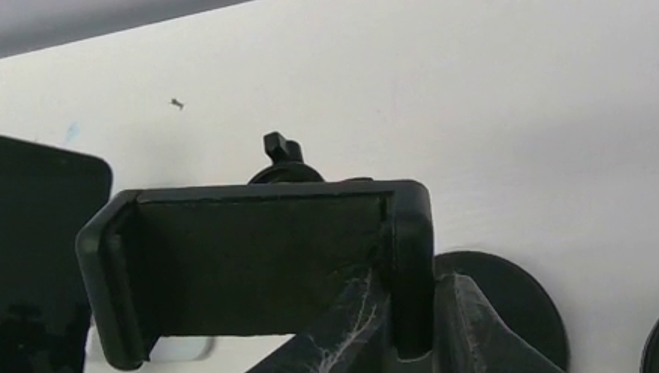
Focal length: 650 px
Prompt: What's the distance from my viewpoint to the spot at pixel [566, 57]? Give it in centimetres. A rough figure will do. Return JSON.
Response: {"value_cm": 38}

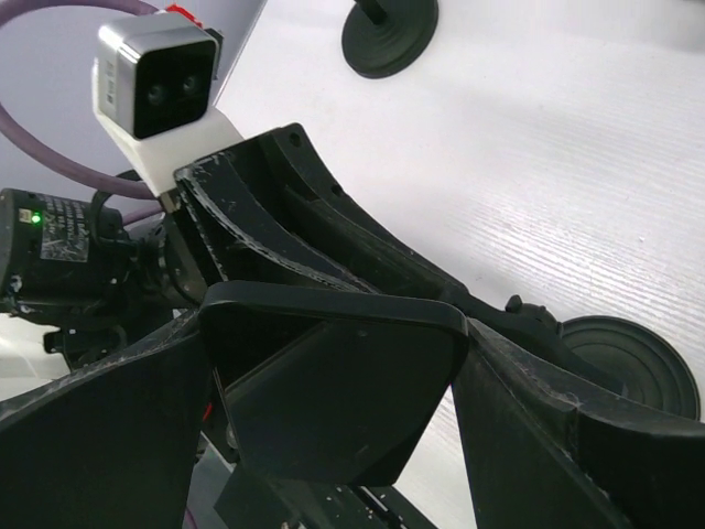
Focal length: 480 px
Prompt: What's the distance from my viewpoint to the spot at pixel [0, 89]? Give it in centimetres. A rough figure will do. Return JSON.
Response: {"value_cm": 53}

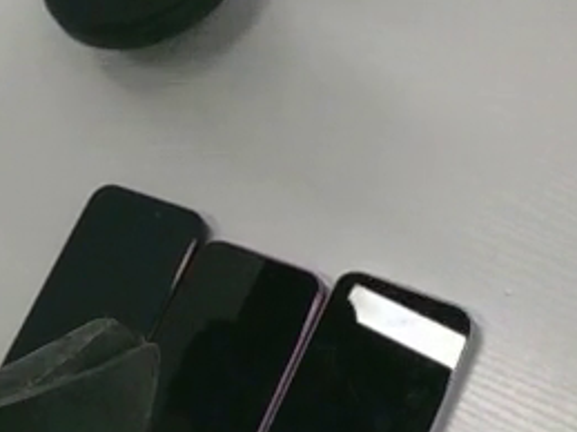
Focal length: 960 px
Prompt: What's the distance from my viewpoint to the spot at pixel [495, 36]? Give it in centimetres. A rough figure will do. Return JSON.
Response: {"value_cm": 48}

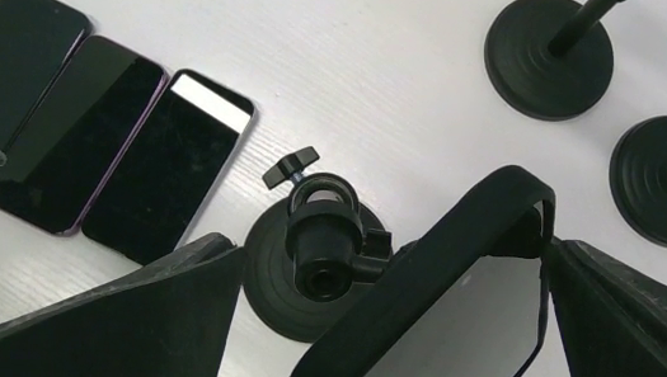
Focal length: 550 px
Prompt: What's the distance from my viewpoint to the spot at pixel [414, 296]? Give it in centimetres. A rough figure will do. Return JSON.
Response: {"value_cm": 12}

